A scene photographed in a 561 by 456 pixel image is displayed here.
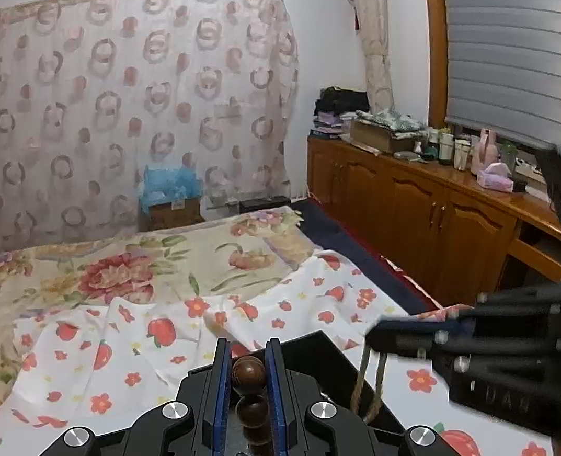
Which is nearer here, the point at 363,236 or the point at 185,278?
the point at 185,278

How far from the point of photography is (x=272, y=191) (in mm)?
2205

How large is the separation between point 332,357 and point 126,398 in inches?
16.72

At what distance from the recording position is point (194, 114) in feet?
6.080

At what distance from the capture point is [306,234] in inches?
50.42

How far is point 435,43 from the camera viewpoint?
1.549 metres

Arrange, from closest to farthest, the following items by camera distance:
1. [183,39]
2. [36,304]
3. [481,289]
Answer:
[36,304], [481,289], [183,39]

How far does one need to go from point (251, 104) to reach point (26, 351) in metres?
1.818

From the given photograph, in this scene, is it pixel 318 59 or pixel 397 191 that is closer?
pixel 397 191

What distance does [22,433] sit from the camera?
0.189 metres

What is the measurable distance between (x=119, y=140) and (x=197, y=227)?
0.898 m

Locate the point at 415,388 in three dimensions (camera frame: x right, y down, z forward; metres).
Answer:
(0.145, 0.161, 0.284)

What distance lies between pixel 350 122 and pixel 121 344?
1779 mm

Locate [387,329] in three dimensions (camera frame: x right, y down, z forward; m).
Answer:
(0.060, 0.054, 0.164)

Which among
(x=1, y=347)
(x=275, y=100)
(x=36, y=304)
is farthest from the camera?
(x=275, y=100)

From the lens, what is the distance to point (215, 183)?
2.057 m

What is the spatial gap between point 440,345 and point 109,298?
93.6cm

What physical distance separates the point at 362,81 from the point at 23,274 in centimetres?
237.3

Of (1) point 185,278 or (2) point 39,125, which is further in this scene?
(2) point 39,125

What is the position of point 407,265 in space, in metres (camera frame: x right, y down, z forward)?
(0.673, 0.182, 1.607)

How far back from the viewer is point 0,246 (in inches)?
57.94

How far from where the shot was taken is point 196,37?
166.4 cm

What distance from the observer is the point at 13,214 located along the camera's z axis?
4.817ft
